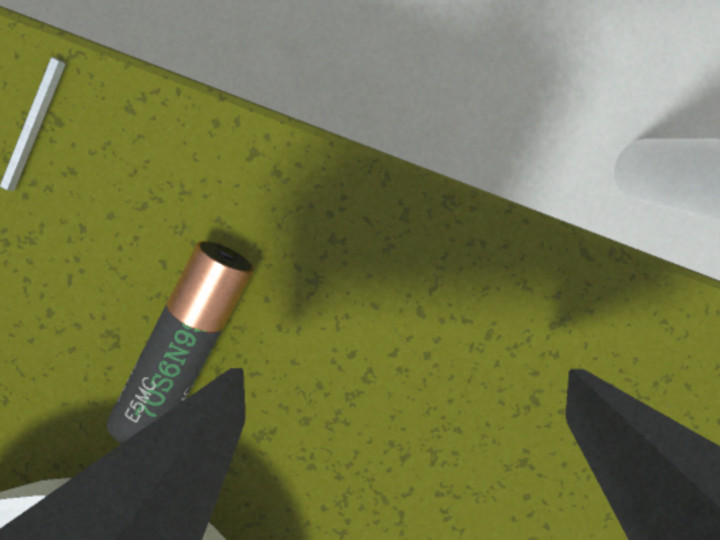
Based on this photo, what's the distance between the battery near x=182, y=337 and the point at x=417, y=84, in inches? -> It's about 29.1 inches.
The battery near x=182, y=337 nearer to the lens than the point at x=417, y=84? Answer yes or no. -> Yes.
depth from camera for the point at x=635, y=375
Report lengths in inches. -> That's 7.5 inches.
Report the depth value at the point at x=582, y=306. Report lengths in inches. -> Depth: 7.3 inches.
